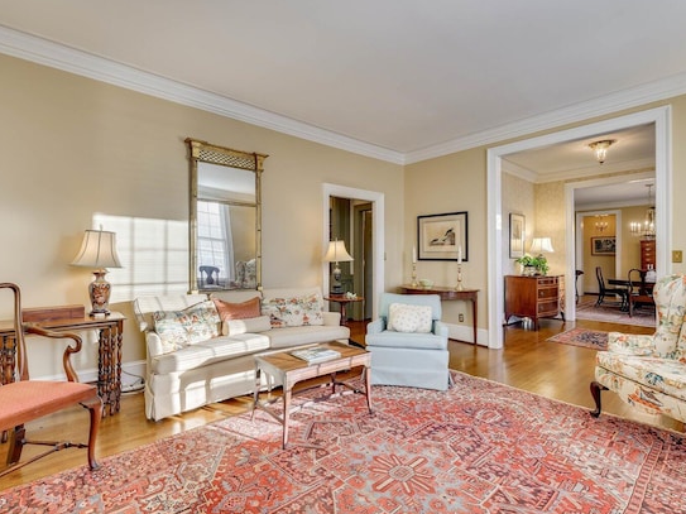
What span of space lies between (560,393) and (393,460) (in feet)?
6.28

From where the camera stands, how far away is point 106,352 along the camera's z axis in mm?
2819

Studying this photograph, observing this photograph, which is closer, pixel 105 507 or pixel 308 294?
pixel 105 507

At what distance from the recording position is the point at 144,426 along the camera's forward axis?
2609 mm

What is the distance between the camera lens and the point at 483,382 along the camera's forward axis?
337 centimetres

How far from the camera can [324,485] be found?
1.87 m

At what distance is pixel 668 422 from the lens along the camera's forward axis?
2522 millimetres

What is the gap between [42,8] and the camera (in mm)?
2541

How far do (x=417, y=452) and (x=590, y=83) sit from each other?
12.1 feet

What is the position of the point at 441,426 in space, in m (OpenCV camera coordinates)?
(0.70, 1.19, 2.49)

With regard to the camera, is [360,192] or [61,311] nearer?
[61,311]

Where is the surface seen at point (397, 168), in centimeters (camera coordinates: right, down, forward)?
(89, -144, 578)

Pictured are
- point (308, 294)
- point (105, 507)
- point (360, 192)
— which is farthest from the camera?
point (360, 192)

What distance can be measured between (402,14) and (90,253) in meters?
2.90

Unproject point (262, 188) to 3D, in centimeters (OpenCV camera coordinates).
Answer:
(-94, -80, 421)

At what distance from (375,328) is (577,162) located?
5.01 metres

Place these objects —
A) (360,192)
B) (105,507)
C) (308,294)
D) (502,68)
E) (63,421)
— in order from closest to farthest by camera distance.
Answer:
(105,507)
(63,421)
(502,68)
(308,294)
(360,192)

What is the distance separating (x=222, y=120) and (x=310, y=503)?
3655mm

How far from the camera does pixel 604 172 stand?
6053 mm

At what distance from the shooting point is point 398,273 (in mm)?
5773

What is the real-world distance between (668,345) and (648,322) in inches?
182

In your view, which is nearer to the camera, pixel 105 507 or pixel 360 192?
pixel 105 507

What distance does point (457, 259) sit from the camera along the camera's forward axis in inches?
199
